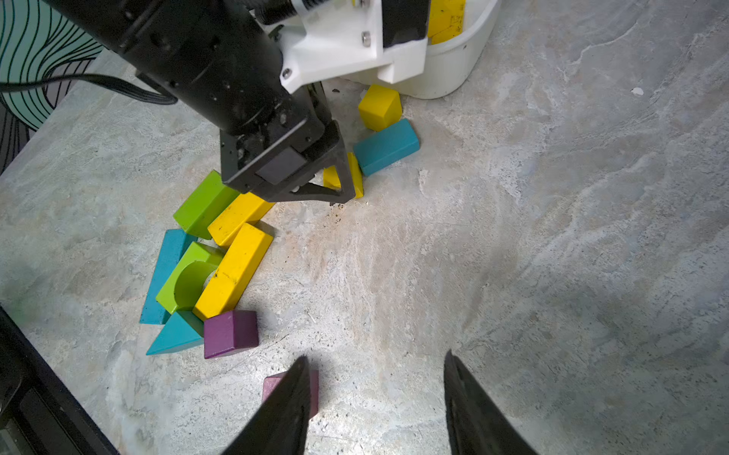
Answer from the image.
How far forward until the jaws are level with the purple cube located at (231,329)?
Around 8.7 centimeters

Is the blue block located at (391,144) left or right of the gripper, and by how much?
Right: 1.8 centimeters

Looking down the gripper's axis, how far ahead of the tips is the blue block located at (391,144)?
Around 19.3 centimeters

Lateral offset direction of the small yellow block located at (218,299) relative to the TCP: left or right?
Left

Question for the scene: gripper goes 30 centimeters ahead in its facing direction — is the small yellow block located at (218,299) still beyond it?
No

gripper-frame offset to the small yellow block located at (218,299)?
Left: 14.0 centimeters / down: 7.3 centimeters / forward: 11.7 centimeters

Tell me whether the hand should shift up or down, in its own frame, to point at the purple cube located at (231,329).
Down

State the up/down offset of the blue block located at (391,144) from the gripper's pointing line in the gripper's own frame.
Up: 4.2 centimeters

